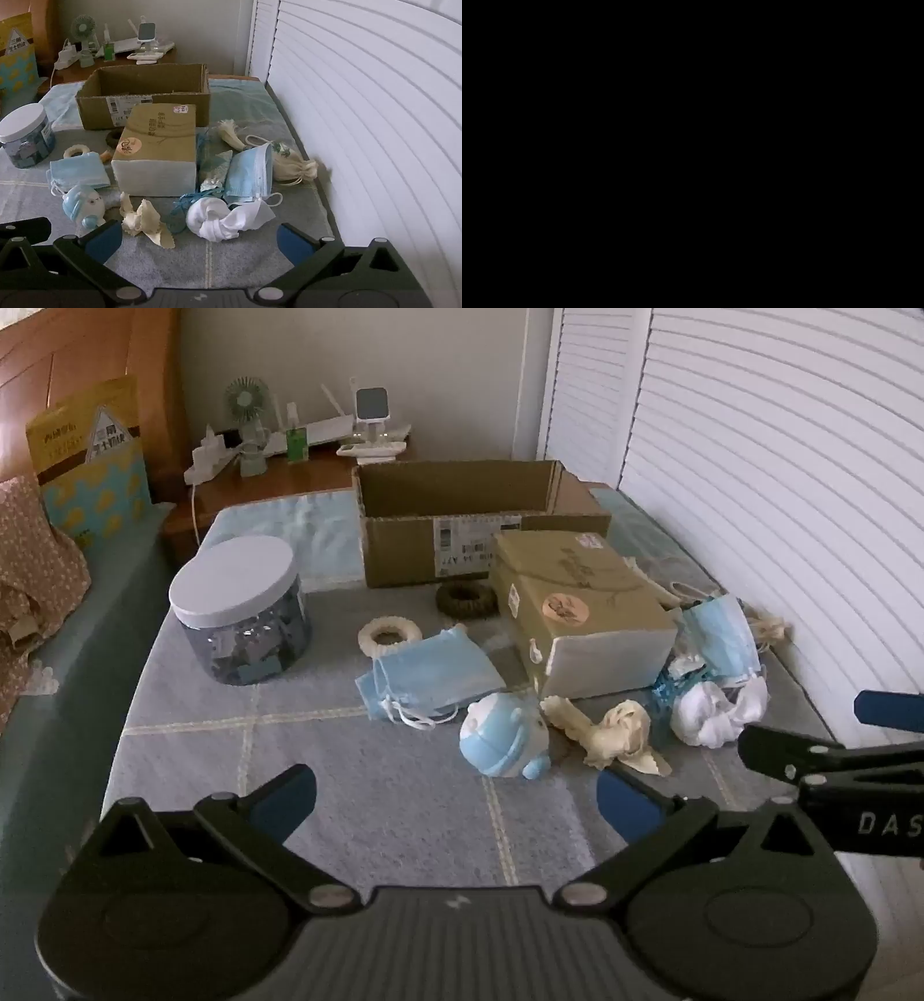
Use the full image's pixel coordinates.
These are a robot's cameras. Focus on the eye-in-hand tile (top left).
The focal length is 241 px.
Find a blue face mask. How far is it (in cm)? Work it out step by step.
Position in the image: (249, 174)
Endpoints: (227, 173), (272, 173)
Apparent span = 272 - 227 = 45 px
Physical span ≈ 5.3 cm
Depth = focal length × physical span / apparent span = 241 × 5.3 / 45 = 28.4 cm
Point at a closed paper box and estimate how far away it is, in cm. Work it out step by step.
Position in the image: (157, 153)
Endpoints: (115, 150), (195, 150)
Apparent span = 195 - 115 = 80 px
Physical span ≈ 9.2 cm
Depth = focal length × physical span / apparent span = 241 × 9.2 / 80 = 27.7 cm
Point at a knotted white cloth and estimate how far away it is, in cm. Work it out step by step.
Position in the image: (222, 219)
Endpoints: (186, 219), (270, 220)
Apparent span = √((270 - 186)² + (220 - 219)²) = 84 px
Physical span ≈ 9.0 cm
Depth = focal length × physical span / apparent span = 241 × 9.0 / 84 = 25.8 cm
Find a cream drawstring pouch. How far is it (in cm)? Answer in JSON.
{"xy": [292, 166], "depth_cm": 29.2}
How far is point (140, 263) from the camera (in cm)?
22.3
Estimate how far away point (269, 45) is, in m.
0.545
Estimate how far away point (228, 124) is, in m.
0.384
